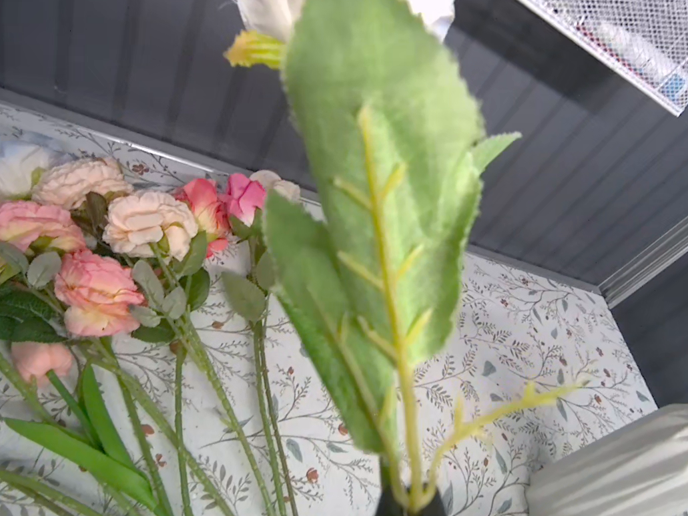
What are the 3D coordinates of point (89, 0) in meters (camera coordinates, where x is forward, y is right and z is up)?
(0.492, -0.252, 0.243)

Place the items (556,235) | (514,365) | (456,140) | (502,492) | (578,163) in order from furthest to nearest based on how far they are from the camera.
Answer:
1. (556,235)
2. (578,163)
3. (514,365)
4. (502,492)
5. (456,140)

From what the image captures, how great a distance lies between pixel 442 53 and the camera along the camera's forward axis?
6.7 centimetres

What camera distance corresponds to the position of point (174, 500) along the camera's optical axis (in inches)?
14.54

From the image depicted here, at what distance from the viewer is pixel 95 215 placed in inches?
16.96

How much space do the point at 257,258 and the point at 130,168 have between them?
6.79 inches

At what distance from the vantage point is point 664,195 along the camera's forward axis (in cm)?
72.8

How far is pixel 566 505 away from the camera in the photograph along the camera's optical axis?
44.7 cm

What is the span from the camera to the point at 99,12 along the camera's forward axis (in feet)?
1.642

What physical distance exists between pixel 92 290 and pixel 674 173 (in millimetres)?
831

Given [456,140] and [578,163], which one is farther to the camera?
[578,163]

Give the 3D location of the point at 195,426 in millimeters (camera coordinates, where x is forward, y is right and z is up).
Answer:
(407, -123, -135)

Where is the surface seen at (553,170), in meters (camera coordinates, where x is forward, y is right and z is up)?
(0.677, 0.337, 0.131)

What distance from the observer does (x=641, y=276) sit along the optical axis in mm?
848

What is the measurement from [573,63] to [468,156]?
59.5 centimetres

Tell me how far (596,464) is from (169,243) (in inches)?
18.57

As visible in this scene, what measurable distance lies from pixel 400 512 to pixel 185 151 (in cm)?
57.4

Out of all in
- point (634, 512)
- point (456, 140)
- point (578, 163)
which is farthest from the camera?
point (578, 163)

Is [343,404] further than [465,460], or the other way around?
[465,460]

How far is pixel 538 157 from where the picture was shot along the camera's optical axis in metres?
0.658

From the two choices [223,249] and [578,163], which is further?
[578,163]

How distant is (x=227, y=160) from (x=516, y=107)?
0.404m

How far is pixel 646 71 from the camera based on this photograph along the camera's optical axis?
0.439 meters
